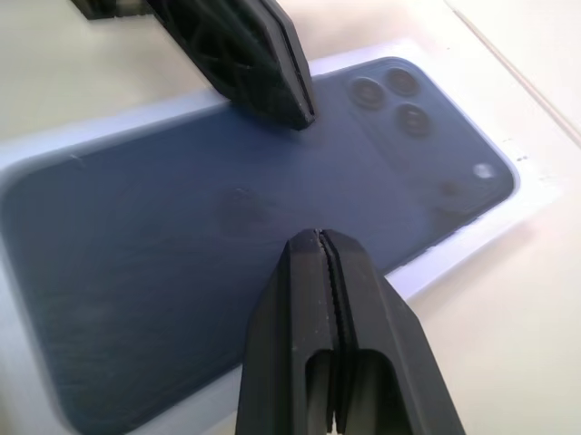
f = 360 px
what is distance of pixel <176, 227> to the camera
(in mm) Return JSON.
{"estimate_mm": 96}

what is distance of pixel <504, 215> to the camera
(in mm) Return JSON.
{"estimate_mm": 125}

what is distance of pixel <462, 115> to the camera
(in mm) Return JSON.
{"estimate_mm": 144}

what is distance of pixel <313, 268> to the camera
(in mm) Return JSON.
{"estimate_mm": 72}

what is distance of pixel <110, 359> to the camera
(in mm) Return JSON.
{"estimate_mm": 79}

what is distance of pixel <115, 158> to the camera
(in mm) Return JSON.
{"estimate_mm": 102}

